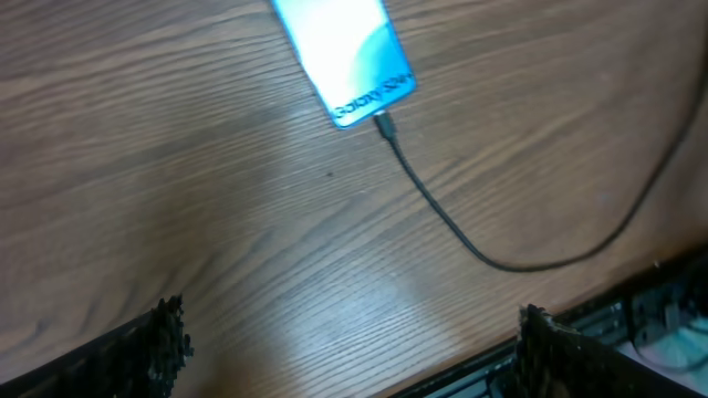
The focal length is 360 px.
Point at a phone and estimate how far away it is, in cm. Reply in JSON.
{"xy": [340, 29], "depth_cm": 27.1}
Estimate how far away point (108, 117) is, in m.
0.254
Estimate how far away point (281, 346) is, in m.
0.322
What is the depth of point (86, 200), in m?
0.262
